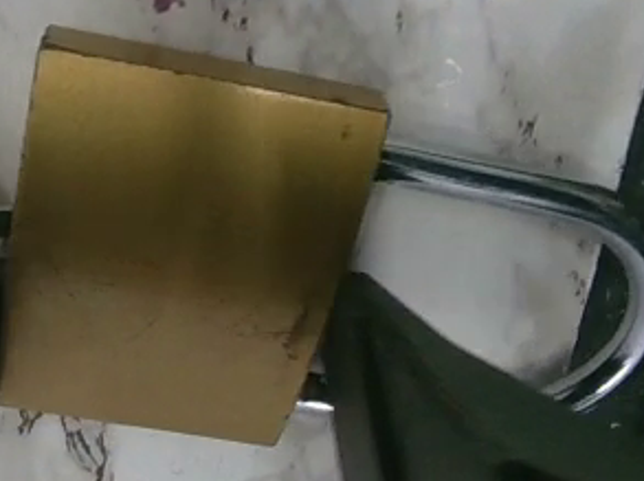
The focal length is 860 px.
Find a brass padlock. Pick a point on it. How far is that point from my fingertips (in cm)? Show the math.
Where the fingertips would meet: pixel (161, 293), depth ≈ 14.9 cm
Brass padlock: pixel (196, 185), depth ≈ 12.9 cm
Forward = object depth - fingertip depth = 12.9 - 14.9 = -2.0 cm
Right of the fingertips ≈ 0.6 cm
Down from the fingertips ≈ -1.9 cm
Total distance = √(forward² + right² + down²) = √((-2.0)² + 0.6² + (-1.9)²) = 2.8 cm
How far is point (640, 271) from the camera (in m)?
0.144
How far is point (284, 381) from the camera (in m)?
0.146
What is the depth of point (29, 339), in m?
0.141
